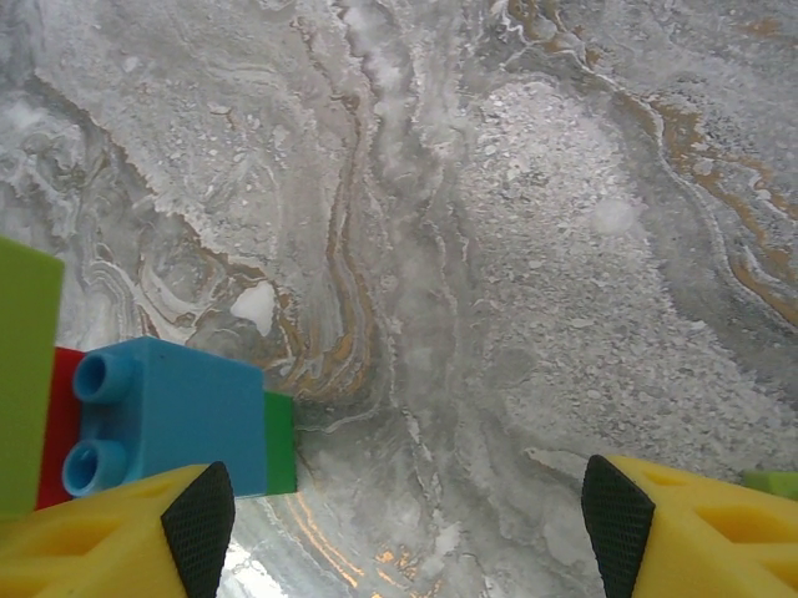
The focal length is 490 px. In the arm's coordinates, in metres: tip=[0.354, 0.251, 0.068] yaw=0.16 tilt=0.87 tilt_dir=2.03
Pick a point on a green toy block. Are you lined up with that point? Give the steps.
Green toy block: at (281, 464)
Going straight down, the gripper lands at: (467, 485)
Offset right in the image ≈ -0.057 m
Offset up in the image ≈ 0.008 m
Image right, in the arm's axes = (cos(yaw), sin(yaw)) = (cos(0.16), sin(0.16)) = (0.987, 0.159)
Image up, in the arm's axes = (-sin(yaw), cos(yaw)) = (-0.159, 0.987)
Move = offset right * image right + offset up * image up = -0.057 * (0.987, 0.159) + 0.008 * (-0.159, 0.987) = (-0.058, -0.001) m
New position = tip + move = (0.354, 0.251) + (-0.058, -0.001) = (0.296, 0.250) m
Distance to move = sqrt((-0.058)^2 + (-0.001)^2) = 0.058 m
Lined up (within 0.02 m)? 0.058 >= 0.02, so no
